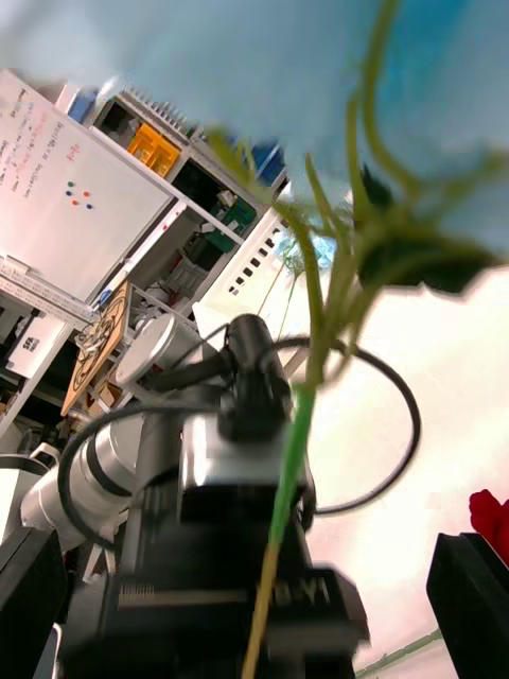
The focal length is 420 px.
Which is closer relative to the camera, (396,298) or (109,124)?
(396,298)

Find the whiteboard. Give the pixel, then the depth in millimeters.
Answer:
[64, 202], 2210 millimeters

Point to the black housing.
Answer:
(212, 621)

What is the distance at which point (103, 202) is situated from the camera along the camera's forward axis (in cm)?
220.8

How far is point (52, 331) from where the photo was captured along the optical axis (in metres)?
3.092

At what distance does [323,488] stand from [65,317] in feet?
9.042

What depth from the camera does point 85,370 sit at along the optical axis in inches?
81.05

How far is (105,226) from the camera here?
233.6cm

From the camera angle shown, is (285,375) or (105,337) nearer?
(285,375)

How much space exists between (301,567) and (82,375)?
2106 millimetres

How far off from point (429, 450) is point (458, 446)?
0.100 feet

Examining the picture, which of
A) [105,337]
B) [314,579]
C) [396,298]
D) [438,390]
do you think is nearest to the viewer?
[314,579]

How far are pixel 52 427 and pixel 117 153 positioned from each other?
2.428 metres

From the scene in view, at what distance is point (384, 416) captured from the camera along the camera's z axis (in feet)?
1.635

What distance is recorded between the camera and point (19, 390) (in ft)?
10.667

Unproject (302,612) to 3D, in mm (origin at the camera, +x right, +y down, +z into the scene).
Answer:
(20, 102, 154)

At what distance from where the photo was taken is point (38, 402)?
3.574 m

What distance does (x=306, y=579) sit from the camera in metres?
0.163

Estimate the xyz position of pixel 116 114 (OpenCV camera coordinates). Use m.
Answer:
(-0.906, -1.551, 2.826)
